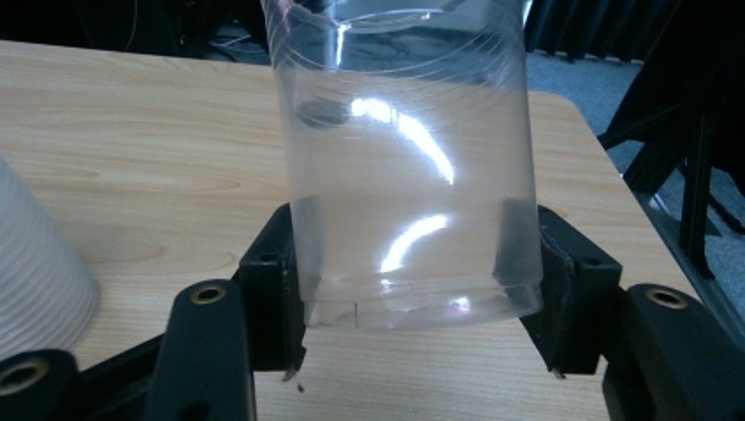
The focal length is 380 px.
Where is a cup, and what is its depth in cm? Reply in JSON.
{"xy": [405, 176], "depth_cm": 7.1}
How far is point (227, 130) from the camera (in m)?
0.31
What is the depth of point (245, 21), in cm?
166.4
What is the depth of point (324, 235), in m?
0.07
